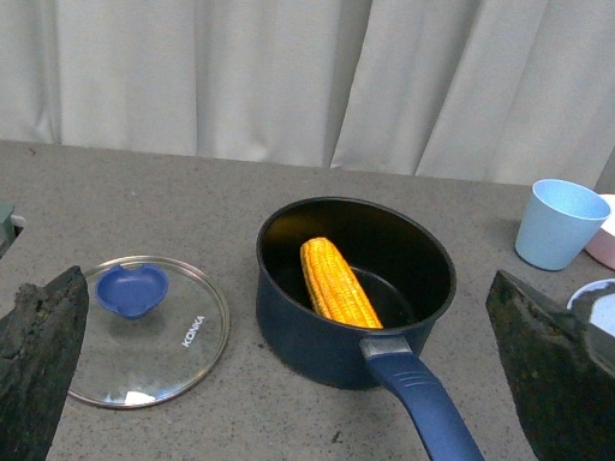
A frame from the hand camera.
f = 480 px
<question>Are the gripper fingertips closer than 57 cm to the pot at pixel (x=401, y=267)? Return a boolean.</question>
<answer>true</answer>
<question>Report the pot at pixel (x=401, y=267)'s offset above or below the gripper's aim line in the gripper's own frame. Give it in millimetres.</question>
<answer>235 mm down</answer>
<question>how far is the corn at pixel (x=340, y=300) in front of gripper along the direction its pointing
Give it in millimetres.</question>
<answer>~222 mm</answer>
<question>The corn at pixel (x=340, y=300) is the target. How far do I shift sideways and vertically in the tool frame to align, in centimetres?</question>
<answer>7.4 cm right and 20.6 cm down</answer>
